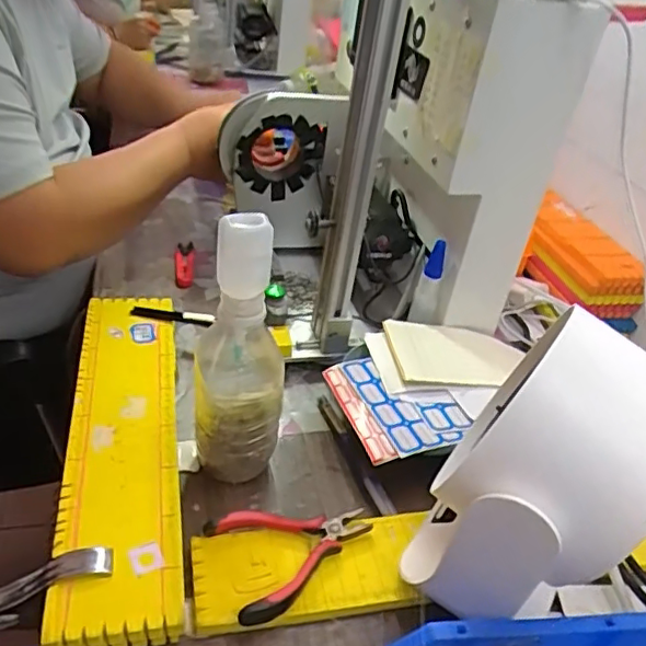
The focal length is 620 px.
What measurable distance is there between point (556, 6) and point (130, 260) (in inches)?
20.45

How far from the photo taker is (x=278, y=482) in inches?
19.65

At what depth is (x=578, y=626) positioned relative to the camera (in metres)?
0.34

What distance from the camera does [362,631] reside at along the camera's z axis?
0.41 metres

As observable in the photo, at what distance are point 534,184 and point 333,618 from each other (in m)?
0.38

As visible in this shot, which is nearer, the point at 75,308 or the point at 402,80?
the point at 402,80

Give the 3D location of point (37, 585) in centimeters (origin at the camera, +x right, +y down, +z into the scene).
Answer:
(-17.9, 16.5, 38.7)

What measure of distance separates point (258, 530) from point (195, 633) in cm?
8.0

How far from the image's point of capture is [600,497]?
31.2 centimetres

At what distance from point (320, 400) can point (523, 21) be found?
349mm

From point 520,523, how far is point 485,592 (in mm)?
63

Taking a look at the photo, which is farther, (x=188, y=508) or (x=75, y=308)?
(x=75, y=308)

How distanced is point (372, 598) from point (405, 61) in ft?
1.45

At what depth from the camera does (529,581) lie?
1.097ft

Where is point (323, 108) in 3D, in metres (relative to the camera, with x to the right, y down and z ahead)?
(0.001, -0.237, 0.683)

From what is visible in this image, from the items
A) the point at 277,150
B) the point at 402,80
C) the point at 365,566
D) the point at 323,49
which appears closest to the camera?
the point at 365,566

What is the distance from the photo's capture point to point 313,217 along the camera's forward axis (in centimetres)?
54.0

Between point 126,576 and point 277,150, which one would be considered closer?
point 126,576

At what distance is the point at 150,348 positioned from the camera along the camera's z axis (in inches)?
22.84

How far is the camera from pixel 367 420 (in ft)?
1.69

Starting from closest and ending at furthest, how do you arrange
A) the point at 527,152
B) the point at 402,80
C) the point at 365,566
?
1. the point at 365,566
2. the point at 527,152
3. the point at 402,80

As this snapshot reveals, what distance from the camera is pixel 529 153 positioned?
1.675 ft

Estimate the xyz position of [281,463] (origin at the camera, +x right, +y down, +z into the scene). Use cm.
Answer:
(-3.4, 11.7, 51.3)
